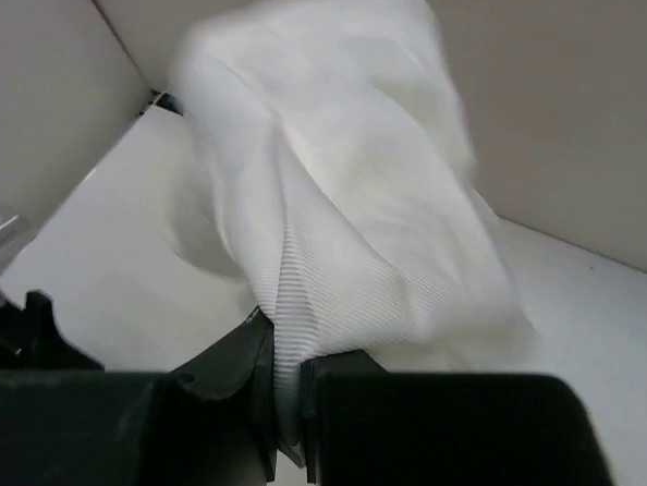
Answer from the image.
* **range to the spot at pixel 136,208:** 716 millimeters.
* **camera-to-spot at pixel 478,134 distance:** 513 millimeters.
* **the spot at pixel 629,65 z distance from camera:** 368 millimeters.
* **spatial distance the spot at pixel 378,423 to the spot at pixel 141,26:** 826 millimeters.
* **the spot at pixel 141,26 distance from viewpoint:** 703 millimeters.
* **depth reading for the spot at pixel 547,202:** 538 millimeters.
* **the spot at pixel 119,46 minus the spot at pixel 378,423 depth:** 745 millimeters.
